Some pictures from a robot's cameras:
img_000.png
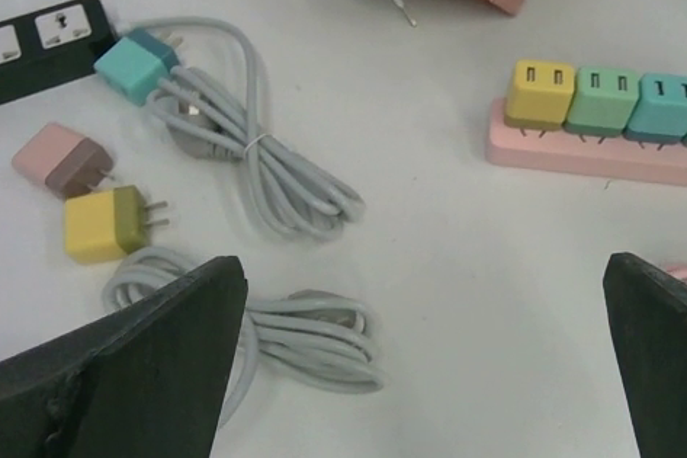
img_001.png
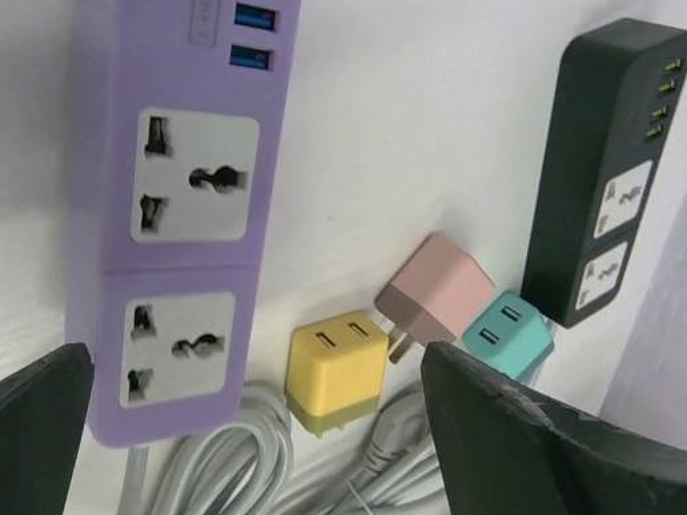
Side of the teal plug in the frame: right.
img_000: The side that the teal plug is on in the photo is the left.
